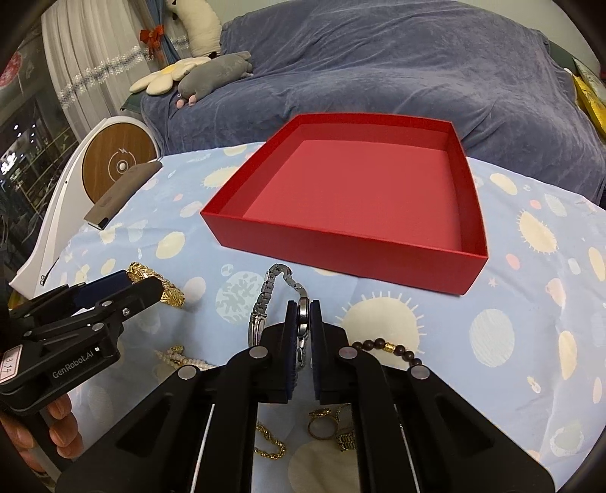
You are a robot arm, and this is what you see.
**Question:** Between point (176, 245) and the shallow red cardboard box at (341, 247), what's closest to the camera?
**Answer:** The shallow red cardboard box at (341, 247), I think.

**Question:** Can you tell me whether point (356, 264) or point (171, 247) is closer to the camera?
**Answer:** Closer: point (356, 264)

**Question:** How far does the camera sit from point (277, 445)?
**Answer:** About 4.4 inches from the camera.

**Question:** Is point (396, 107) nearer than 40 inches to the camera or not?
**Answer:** Yes

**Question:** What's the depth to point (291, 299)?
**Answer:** Point (291, 299) sits about 7.3 inches away.

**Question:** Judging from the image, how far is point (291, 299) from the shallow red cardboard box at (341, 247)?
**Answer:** roughly 2.4 inches

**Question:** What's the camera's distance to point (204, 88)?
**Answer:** Somewhere near 34.1 inches.

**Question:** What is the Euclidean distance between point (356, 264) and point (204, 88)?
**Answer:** ~45.9 inches

